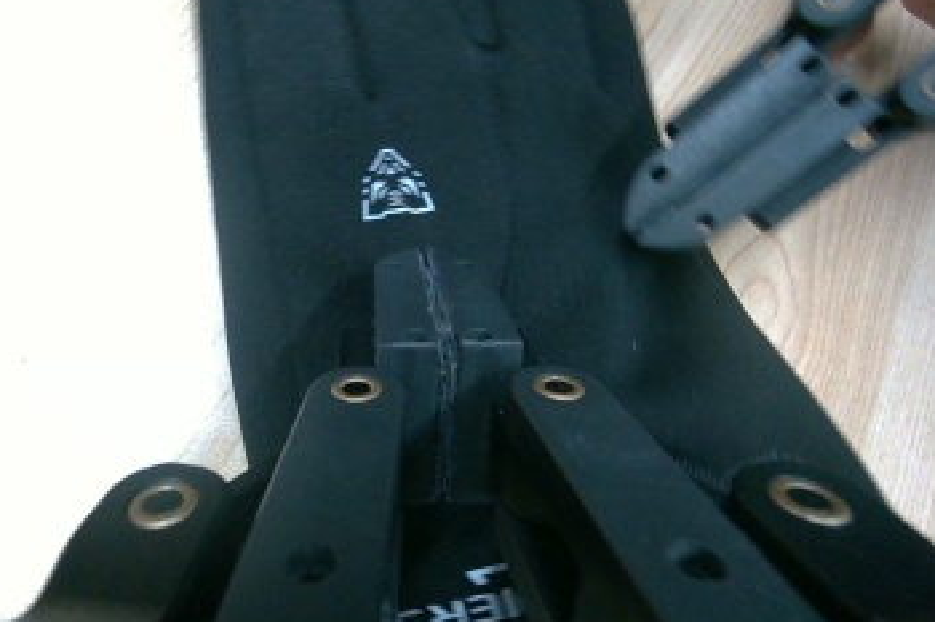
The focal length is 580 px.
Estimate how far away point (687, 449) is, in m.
0.102
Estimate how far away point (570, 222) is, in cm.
12.3
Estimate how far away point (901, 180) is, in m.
0.168
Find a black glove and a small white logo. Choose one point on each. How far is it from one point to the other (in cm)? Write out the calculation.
Black glove: pixel (458, 118), depth ≈ 12.9 cm
Small white logo: pixel (396, 188), depth ≈ 11.6 cm
Gap in the image plane ≈ 2.3 cm
Depth gap = 12.9 - 11.6 = 1.3 cm
Distance = √(gap in the image plane² + depth gap²) = √(2.3² + 1.3²) = 2.6 cm
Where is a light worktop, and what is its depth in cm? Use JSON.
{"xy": [872, 335], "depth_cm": 14.4}
